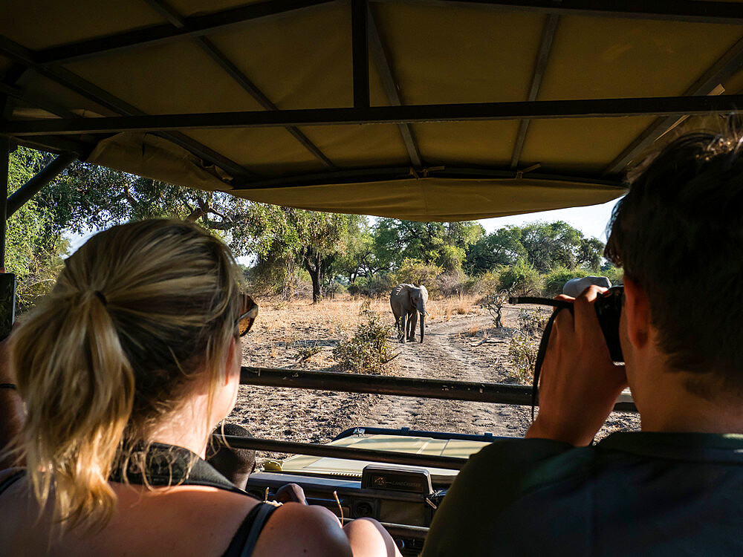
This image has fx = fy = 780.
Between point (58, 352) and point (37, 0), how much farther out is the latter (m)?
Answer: 0.27 metres
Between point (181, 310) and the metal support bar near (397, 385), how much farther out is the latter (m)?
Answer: 0.26 metres
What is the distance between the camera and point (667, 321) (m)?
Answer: 1.18 metres
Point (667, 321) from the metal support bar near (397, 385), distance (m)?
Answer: 0.55 metres
